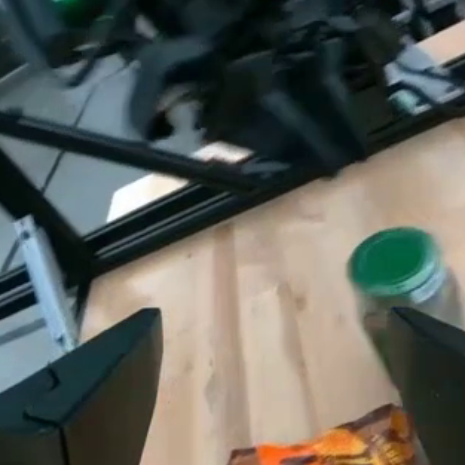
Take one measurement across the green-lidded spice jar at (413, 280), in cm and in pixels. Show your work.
Physical span: about 4.3 cm
Edge pixels: (360, 303), (446, 267)
Span in the image = sqrt((446 - 360)^2 + (303 - 267)^2) = 93 px
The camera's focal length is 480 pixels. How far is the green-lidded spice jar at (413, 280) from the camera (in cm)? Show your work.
Depth = focal length * physical span / span in the image = 480 * 4.3 / 93 = 22.2 cm
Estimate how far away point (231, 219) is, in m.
0.52
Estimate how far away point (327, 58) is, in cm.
29.3
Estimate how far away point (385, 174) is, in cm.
45.0
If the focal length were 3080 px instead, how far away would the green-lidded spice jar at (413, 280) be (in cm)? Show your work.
Depth = focal length * physical span / span in the image = 3080 * 4.3 / 93 = 142.4 cm
